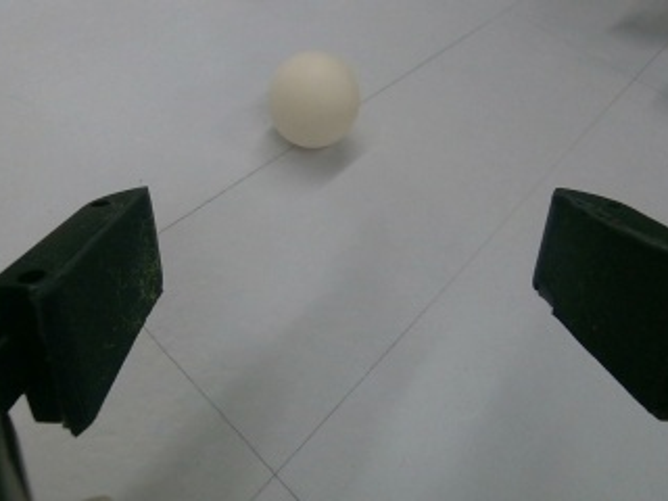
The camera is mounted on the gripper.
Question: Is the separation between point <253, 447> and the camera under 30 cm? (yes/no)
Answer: Yes

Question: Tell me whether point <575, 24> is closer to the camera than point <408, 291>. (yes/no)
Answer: No

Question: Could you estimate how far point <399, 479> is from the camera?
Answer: Roughly 13.7 cm

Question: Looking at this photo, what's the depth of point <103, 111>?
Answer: Roughly 20.2 cm

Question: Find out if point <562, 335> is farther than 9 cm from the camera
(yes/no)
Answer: Yes

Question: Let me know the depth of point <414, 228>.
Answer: Roughly 19.1 cm

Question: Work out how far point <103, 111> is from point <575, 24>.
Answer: Roughly 30.8 cm

